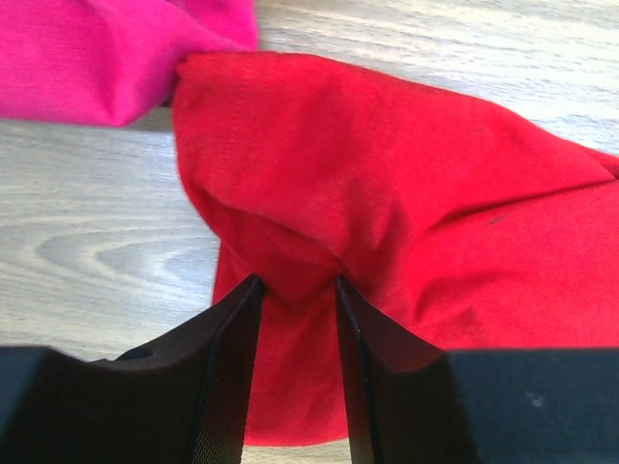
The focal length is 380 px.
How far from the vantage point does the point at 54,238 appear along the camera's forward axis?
0.494ft

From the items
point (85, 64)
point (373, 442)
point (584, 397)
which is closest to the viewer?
point (584, 397)

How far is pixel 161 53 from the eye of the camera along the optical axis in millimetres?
94

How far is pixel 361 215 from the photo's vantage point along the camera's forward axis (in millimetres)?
127

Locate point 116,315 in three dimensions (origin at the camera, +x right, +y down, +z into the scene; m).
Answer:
(-0.083, 0.034, 0.160)

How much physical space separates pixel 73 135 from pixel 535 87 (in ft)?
0.586

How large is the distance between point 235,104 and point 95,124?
4.1cm

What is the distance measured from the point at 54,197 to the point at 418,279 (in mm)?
145

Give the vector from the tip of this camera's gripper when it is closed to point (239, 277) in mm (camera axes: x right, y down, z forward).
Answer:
(-23, -2, 2)

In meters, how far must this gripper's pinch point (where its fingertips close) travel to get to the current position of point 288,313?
0.014

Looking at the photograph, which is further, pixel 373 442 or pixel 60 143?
pixel 60 143

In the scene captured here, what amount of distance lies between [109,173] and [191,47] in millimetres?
72

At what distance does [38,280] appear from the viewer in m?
0.154

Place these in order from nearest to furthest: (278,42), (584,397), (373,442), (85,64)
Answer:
1. (584,397)
2. (373,442)
3. (85,64)
4. (278,42)

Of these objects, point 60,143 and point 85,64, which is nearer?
point 85,64

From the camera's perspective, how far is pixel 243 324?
0.107 metres

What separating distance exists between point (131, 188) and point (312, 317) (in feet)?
0.290

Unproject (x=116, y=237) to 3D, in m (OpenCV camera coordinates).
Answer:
(-0.079, 0.000, 0.152)

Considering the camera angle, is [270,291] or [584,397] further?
[270,291]

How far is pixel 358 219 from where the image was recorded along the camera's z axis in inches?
5.05

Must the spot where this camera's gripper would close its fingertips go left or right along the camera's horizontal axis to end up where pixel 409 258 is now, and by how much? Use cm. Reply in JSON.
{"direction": "right", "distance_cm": 4.2}

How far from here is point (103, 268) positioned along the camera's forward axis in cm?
15.5

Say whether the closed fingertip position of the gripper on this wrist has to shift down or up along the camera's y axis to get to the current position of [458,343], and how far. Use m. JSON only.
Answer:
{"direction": "down", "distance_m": 0.024}

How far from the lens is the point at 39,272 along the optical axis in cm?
15.4

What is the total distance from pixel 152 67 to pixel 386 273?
0.097 meters

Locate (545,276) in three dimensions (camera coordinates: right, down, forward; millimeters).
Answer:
(92, 16, 147)

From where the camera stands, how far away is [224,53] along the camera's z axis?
10.2 centimetres
